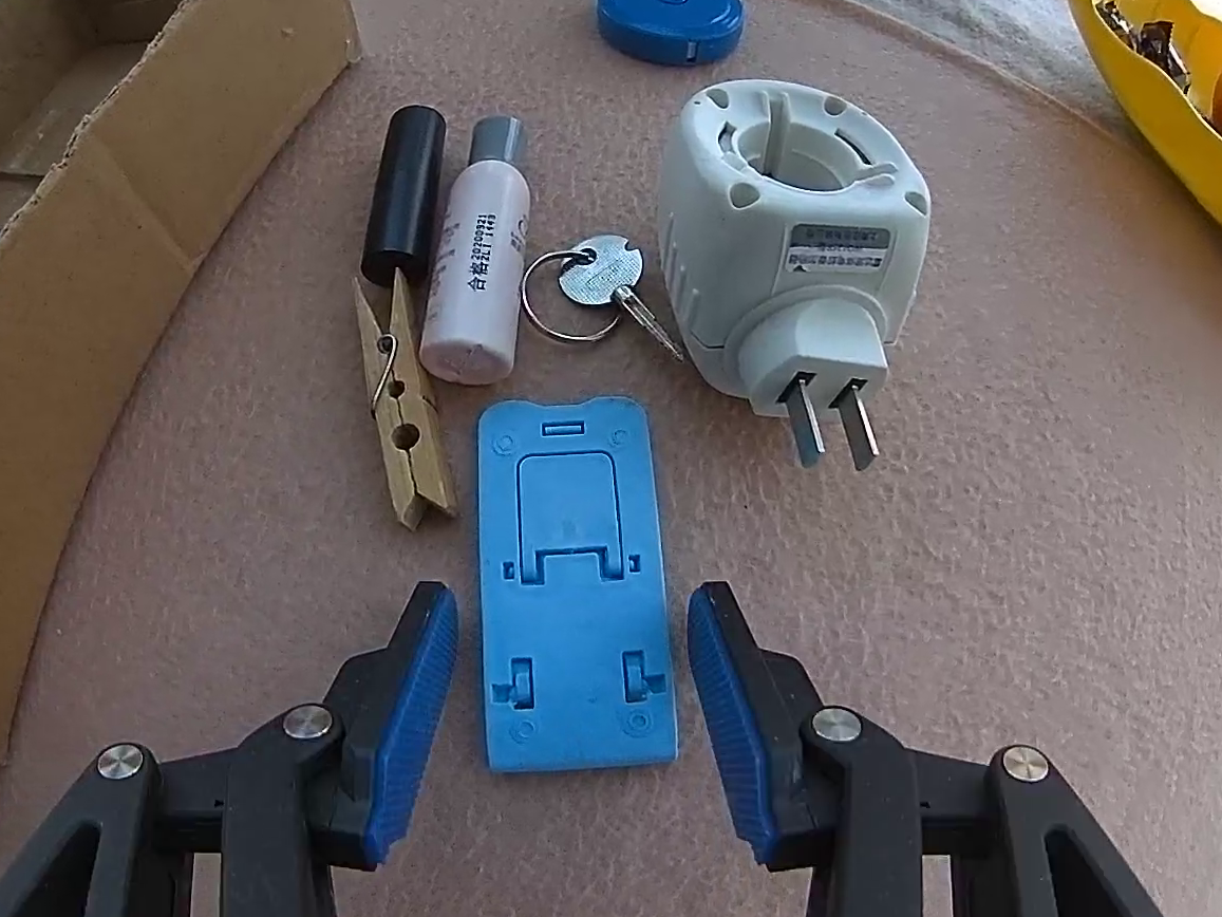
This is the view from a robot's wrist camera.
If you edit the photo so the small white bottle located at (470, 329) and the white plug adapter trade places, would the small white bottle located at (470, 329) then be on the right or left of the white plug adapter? Right
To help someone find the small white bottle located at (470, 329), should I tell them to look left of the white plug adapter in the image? Yes
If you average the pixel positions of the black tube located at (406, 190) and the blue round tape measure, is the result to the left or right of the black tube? Right
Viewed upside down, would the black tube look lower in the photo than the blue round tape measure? No
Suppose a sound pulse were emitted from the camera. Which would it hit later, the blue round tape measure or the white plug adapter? The blue round tape measure
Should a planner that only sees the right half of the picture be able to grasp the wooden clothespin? No
